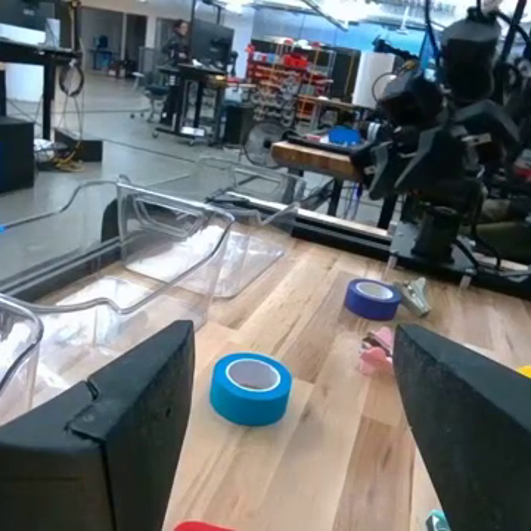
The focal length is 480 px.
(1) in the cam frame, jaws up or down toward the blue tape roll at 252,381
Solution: Down
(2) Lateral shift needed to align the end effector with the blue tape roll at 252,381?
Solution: Left 0.012 m
